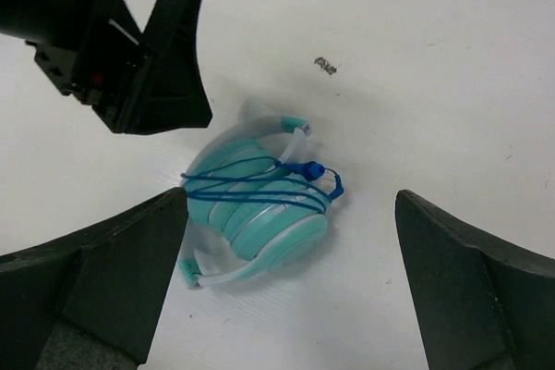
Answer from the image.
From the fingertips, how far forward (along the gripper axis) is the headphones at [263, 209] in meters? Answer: 0.062m
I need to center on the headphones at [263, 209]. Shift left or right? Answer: left
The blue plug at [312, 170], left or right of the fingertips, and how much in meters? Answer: right: 0.012m
